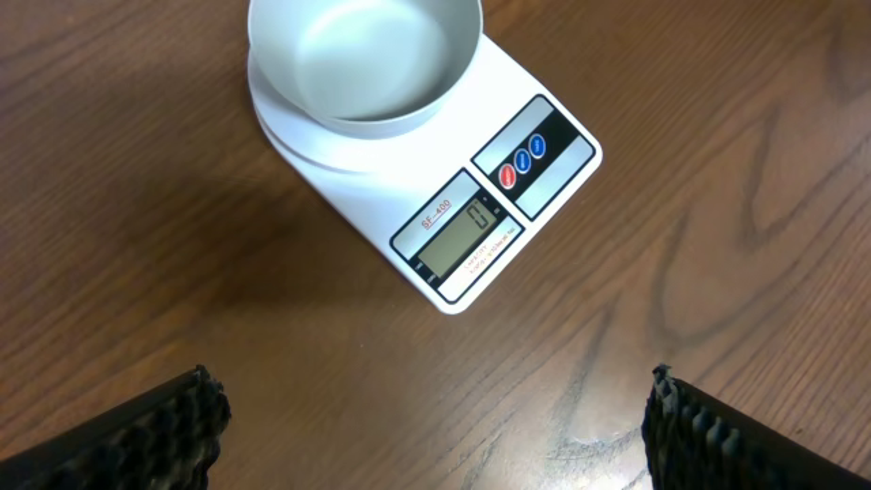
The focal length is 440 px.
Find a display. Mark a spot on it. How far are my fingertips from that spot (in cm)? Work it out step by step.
Where the fingertips would meet: pixel (435, 401), depth ≈ 9.5 cm
Display: pixel (472, 222), depth ≈ 27.3 cm
Forward = object depth - fingertip depth = 27.3 - 9.5 = 17.8 cm
Right of the fingertips ≈ 2.1 cm
Down from the fingertips ≈ -4.8 cm
Distance = √(forward² + right² + down²) = √(17.8² + 2.1² + (-4.8)²) = 18.6 cm
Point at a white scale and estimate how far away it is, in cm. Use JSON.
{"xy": [449, 191], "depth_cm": 27.3}
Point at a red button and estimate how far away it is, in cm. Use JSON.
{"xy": [506, 172], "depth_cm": 28.0}
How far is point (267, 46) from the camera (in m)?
0.23
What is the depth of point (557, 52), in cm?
32.0
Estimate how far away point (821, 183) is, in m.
0.31
